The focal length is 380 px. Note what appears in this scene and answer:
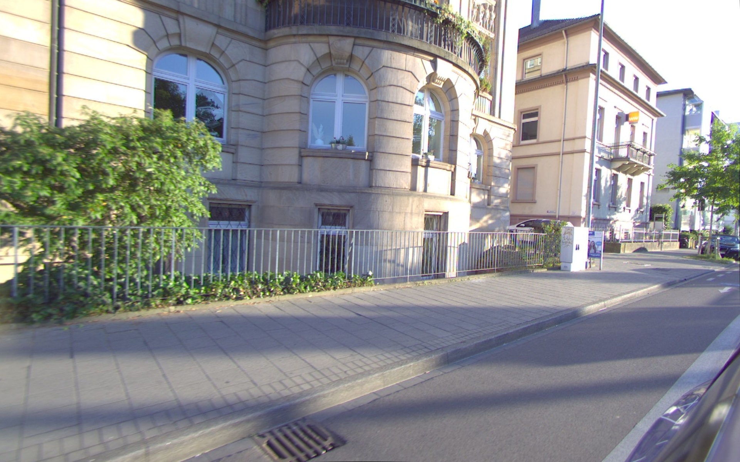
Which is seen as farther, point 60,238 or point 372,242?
point 372,242

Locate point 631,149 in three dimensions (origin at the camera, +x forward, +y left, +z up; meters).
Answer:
(23.38, -16.26, 4.56)

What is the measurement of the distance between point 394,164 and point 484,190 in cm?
761

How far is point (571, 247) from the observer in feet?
38.8

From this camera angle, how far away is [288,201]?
907 centimetres

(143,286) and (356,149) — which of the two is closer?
(143,286)

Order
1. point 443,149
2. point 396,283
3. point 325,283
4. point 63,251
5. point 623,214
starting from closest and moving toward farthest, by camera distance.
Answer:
point 63,251
point 325,283
point 396,283
point 443,149
point 623,214

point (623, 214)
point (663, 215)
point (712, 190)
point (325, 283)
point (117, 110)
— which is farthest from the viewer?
point (663, 215)

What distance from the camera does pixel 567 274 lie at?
34.2 feet

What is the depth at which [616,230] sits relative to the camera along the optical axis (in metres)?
25.1

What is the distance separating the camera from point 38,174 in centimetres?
428

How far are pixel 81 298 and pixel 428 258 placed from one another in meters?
8.19

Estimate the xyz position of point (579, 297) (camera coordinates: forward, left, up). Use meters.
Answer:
(7.54, -4.22, -1.34)

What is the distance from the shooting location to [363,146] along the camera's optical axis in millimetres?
9506

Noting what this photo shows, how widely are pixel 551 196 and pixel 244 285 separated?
72.1ft

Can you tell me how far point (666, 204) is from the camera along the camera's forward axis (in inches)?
1267

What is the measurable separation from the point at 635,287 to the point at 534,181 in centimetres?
1614

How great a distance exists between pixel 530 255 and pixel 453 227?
5.63 m

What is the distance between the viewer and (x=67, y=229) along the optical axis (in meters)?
4.44

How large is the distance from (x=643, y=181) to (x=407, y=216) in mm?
26732

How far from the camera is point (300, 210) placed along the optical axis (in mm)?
8993

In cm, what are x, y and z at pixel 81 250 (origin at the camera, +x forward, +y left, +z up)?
(551, 409, -34)

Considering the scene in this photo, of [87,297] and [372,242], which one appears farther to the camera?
[372,242]
